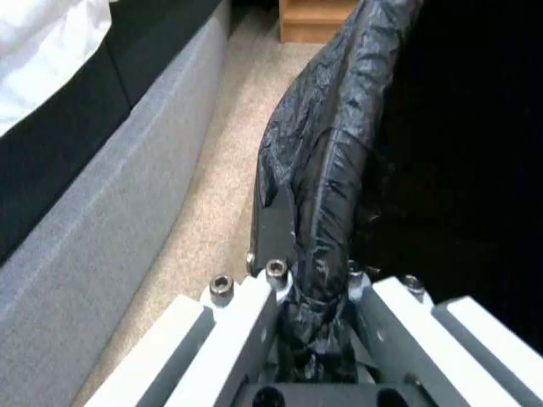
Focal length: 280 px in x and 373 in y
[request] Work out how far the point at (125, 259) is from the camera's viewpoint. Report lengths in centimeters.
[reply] The point at (125, 259) sits about 43.6 centimeters away.
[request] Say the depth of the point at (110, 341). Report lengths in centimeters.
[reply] It's 43.4 centimeters away.
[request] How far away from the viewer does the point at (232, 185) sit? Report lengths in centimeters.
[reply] Roughly 61.4 centimeters.
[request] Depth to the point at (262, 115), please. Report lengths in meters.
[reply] Roughly 0.759 meters.
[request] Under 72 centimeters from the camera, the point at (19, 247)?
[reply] Yes.
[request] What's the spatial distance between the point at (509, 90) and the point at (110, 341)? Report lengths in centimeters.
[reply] ~52.7 centimeters
